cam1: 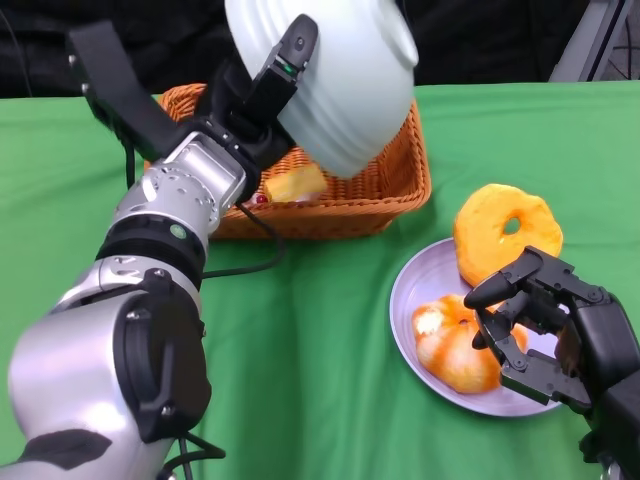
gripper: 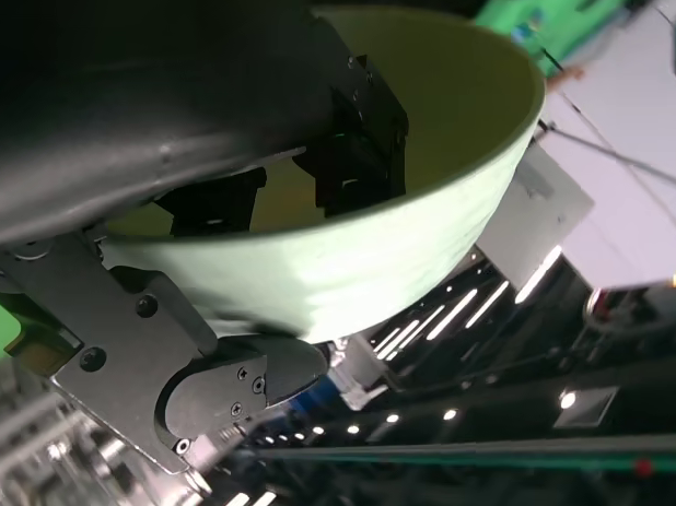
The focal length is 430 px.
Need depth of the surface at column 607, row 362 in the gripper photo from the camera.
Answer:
Approx. 3.79 m
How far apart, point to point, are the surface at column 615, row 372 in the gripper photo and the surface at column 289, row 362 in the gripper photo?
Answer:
Approx. 4.30 m
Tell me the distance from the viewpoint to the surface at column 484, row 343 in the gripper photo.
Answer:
Approx. 5.46 m
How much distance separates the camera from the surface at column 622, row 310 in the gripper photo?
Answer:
Approx. 4.01 m
